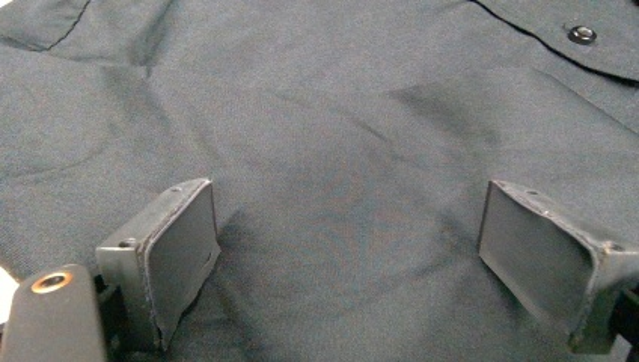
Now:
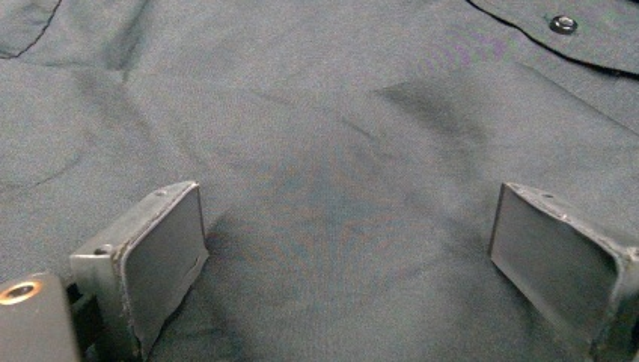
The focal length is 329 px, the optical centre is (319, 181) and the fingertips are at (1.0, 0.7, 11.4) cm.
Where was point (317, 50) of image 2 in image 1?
[334, 52]
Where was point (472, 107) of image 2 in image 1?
[487, 112]
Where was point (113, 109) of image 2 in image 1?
[136, 103]
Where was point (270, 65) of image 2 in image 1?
[288, 66]
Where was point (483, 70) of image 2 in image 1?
[499, 75]
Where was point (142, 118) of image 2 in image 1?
[163, 113]
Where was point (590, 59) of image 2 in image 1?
[608, 70]
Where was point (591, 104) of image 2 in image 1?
[608, 113]
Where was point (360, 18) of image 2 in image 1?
[378, 23]
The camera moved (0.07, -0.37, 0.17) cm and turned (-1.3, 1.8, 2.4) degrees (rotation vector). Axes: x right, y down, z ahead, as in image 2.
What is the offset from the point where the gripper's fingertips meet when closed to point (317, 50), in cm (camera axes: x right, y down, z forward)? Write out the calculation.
Match in image 1: (334, 52)
Lens distortion: small
Without the rotation = (334, 52) rotated by (1.3, -1.8, -2.4) degrees = (318, 43)
Shift in y = 43 - 50 = -7 px, too small to triangulate
Estimated depth ≈ 13.7 cm
Right of the camera = (x - centre x) · depth / focal length = (317 - 319) · 13.7 / 329 = -0.1 cm
Down from the camera = (y - centre y) · depth / focal length = (50 - 181) · 13.7 / 329 = -5.5 cm
From the fingertips = (right, down, depth) - fingertips = (-0.1, -5.5, 13.7) - (1.0, 0.7, 11.4) = (-1.1, -6.2, 2.3) cm
Is that point where the fingertips would close? no
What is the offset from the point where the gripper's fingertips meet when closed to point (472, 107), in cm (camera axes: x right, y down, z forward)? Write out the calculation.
Match in image 1: (487, 112)
Lens distortion: small
Without the rotation = (487, 112) rotated by (1.3, -1.8, -2.4) degrees = (472, 99)
Shift in y = 99 - 107 = -8 px, too small to triangulate
Estimated depth ≈ 12.1 cm
Right of the camera = (x - centre x) · depth / focal length = (472 - 319) · 12.1 / 329 = 5.6 cm
Down from the camera = (y - centre y) · depth / focal length = (107 - 181) · 12.1 / 329 = -2.7 cm
From the fingertips = (right, down, depth) - fingertips = (5.6, -2.7, 12.1) - (1.0, 0.7, 11.4) = (4.6, -3.4, 0.7) cm
Is that point where the fingertips would close? no
